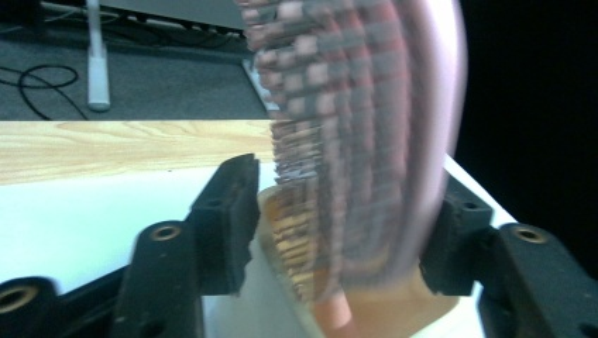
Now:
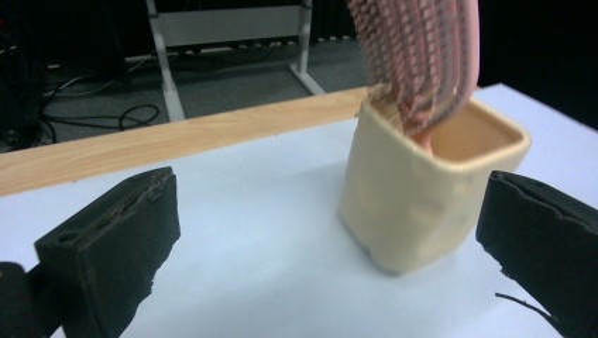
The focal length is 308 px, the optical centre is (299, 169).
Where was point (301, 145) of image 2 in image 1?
[198, 191]
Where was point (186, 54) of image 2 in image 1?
[128, 19]
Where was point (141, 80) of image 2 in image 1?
[62, 35]
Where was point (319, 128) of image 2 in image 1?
hidden
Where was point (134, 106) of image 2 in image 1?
[46, 64]
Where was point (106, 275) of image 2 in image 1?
on the gripper
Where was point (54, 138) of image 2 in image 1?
out of view
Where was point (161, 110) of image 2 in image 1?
[81, 76]
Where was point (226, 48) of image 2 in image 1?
[177, 25]
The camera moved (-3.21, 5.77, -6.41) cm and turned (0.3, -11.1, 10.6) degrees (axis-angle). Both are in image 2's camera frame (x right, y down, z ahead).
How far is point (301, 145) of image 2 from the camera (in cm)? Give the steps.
Match in image 1: (198, 191)
Lens distortion: small
Corrected for the turn = (198, 191) rotated by (-0.3, 11.1, -10.6) degrees = (266, 204)
Disparity in y = 204 - 145 = 59 px
Pixels from centre = 204 - 169 = 35 px
Depth = (focal length * move down - pixels from centre * move ahead) / disparity = (308 * 5.77 - 35 * (-6.41)) / 59 = (1777.16 - (-224.35)) / 59 = 2001.51 / 59 = 33.9 cm
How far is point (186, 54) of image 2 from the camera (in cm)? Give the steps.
Match in image 1: (128, 19)
Lens distortion: small
Corrected for the turn = (128, 19) rotated by (-0.3, 11.1, -10.6) degrees = (178, 60)
Disparity in x = 178 - 186 = -8 px, too small to triangulate
Depth by eye: about 191.1 cm
